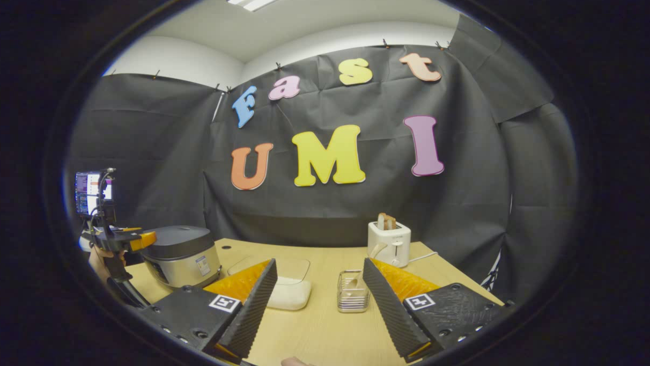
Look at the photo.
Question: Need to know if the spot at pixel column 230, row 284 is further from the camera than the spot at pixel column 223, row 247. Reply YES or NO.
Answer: NO

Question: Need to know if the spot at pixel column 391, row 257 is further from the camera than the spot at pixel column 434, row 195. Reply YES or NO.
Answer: NO

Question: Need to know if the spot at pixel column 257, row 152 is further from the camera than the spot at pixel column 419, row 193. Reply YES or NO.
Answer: YES

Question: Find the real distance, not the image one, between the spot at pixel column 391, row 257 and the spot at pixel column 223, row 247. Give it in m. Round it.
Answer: 0.84

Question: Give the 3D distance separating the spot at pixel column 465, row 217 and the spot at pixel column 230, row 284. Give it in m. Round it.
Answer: 0.89

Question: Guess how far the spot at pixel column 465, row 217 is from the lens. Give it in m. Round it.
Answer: 0.61

